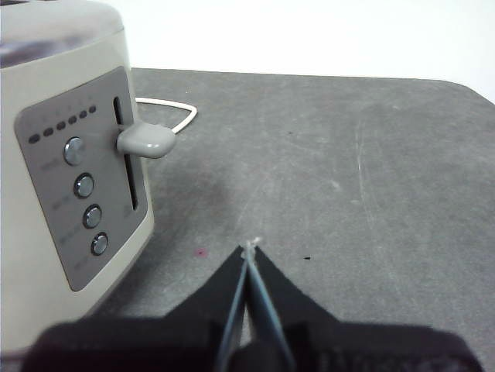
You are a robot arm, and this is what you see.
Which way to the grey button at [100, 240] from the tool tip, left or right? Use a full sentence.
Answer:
Measured against the claw, the grey button at [100, 240] lies left.
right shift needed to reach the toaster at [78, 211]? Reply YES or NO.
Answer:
NO.
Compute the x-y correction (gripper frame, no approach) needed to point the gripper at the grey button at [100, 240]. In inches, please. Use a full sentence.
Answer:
In the gripper's own frame, pointing the fingers straight at the grey button at [100, 240] calls for a shift of 3.6 inches to the left and 1.3 inches down.
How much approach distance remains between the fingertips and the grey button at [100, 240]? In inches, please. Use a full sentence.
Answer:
The along-axis distance from the fingertips to the grey button at [100, 240] works out to 2.6 inches.
